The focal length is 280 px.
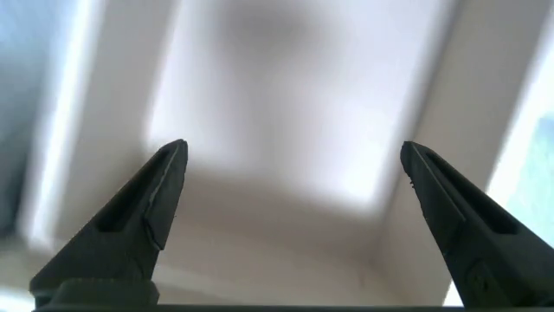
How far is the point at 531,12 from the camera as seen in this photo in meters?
0.23

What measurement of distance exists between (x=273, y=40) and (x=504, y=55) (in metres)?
0.23

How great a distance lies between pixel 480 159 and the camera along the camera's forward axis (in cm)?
24.1

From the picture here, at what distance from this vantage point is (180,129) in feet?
1.14

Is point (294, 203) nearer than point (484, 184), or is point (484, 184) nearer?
point (484, 184)

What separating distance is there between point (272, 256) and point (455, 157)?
0.22 meters

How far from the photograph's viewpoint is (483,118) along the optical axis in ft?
0.82

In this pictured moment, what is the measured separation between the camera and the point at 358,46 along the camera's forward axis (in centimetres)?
34.0

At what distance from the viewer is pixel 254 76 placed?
347 millimetres

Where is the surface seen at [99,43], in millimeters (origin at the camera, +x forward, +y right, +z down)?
(217, -136, -87)

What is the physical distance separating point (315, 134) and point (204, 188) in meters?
0.15

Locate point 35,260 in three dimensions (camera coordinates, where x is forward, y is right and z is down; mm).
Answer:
(214, -183, 79)

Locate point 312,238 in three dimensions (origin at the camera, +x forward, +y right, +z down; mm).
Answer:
(368, 47, 107)

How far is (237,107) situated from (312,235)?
0.619 feet

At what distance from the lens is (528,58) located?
0.22 metres

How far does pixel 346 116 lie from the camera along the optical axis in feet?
1.18

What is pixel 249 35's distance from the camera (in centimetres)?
33.9

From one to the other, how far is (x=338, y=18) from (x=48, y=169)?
0.32 metres

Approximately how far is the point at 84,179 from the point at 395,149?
339mm

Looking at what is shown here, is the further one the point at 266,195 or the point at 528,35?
the point at 266,195
